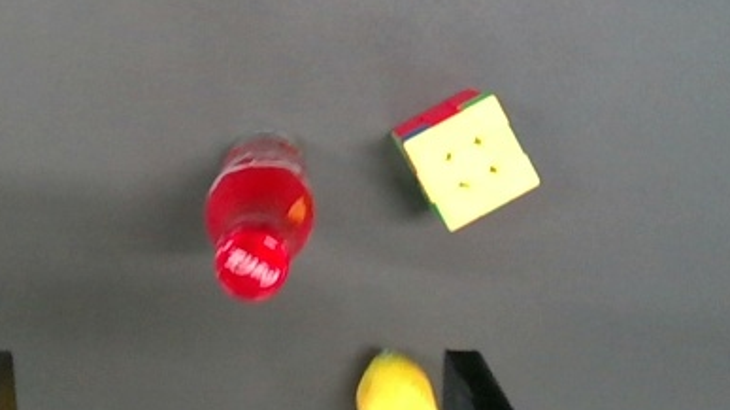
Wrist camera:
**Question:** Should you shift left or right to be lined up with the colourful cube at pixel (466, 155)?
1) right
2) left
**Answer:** 1

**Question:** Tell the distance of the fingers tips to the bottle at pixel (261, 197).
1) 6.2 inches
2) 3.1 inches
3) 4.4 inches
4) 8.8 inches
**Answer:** 1

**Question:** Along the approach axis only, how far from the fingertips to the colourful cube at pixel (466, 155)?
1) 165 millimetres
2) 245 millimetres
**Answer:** 2

